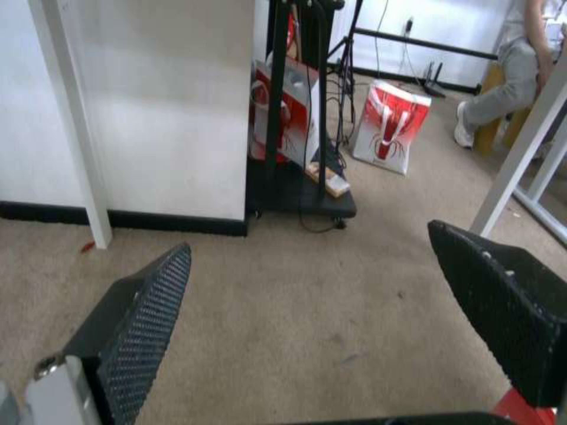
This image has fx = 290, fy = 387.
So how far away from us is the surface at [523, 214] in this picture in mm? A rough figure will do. 1427
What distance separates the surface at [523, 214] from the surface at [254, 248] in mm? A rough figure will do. 1373
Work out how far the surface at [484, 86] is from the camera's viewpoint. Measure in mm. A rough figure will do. 1956
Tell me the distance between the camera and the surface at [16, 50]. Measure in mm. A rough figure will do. 689
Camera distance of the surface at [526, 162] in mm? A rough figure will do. 832
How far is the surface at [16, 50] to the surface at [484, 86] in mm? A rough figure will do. 2412
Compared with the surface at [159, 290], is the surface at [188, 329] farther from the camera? Yes
